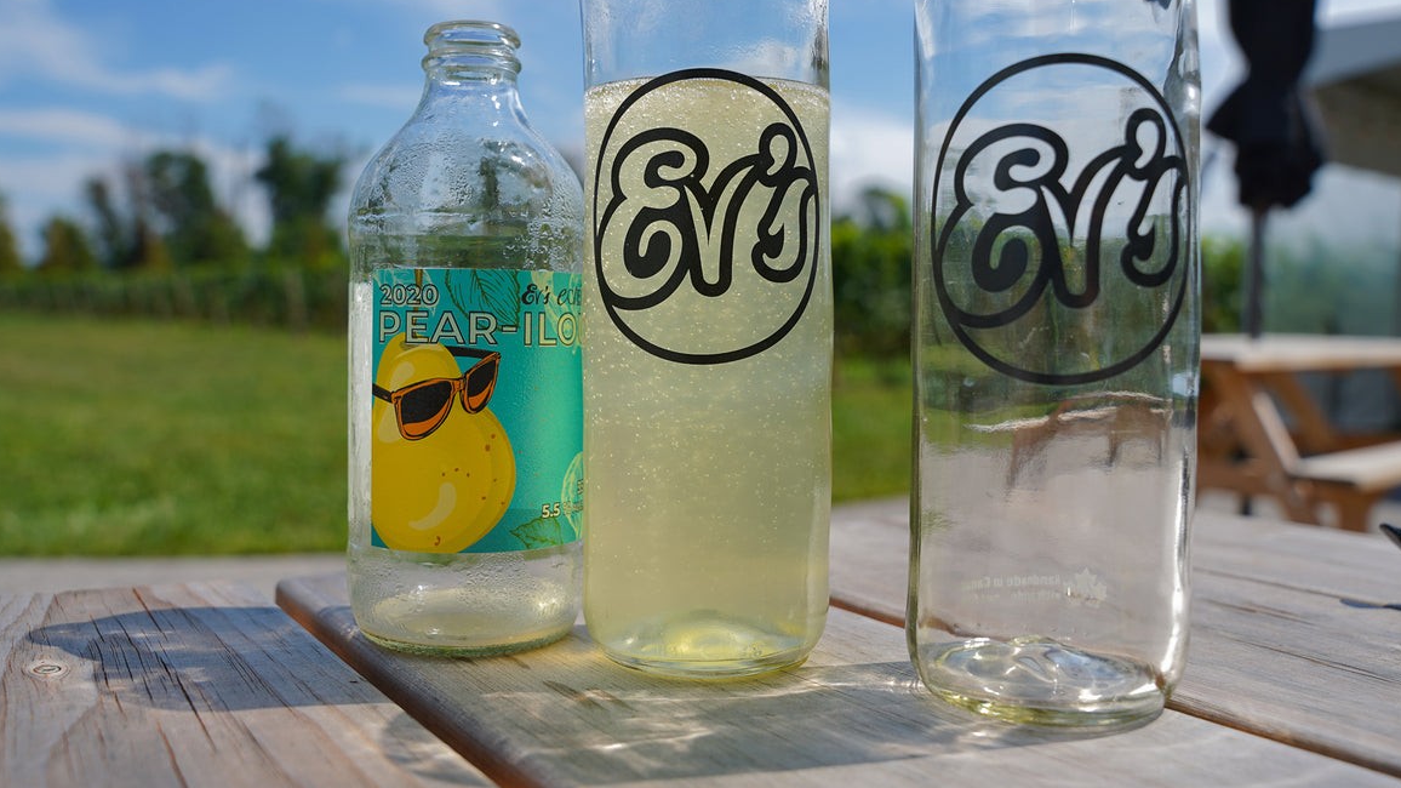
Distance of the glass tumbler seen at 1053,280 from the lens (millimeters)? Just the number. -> 287
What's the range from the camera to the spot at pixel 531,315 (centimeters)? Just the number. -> 33.7
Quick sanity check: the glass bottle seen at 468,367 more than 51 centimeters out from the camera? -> no
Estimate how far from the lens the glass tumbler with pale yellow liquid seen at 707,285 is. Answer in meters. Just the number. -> 0.317
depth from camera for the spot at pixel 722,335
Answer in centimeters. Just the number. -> 31.7
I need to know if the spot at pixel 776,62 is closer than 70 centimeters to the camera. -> yes
